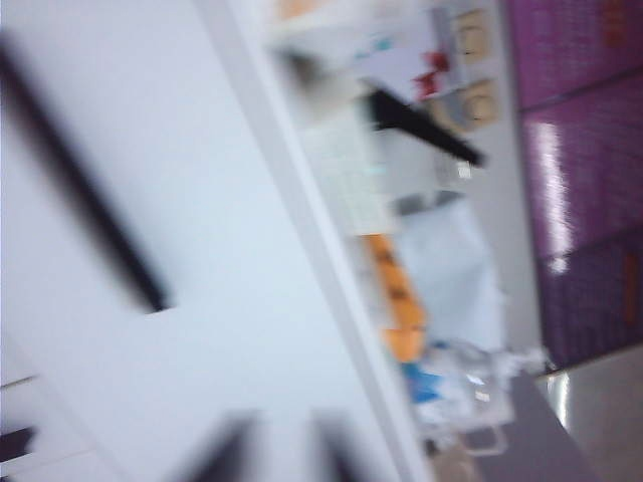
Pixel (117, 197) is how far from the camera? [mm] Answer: Its depth is about 237 millimeters.
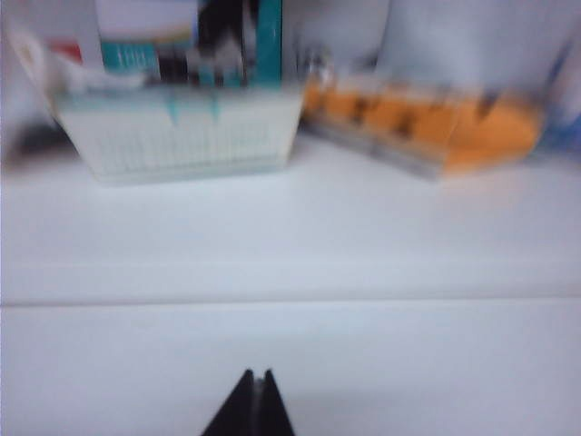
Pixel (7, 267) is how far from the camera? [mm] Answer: Its depth is about 153 millimeters.
